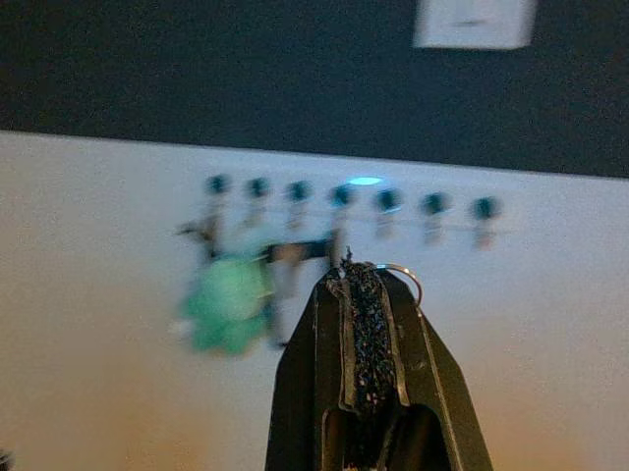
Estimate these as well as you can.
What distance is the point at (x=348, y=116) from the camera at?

Approximately 0.334 m.

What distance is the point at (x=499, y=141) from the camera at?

Approximately 0.314 m.

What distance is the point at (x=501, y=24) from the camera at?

Approximately 0.309 m.

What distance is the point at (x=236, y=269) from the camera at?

Approximately 0.336 m.

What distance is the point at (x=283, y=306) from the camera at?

Approximately 0.338 m.

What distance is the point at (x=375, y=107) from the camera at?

Approximately 0.330 m.

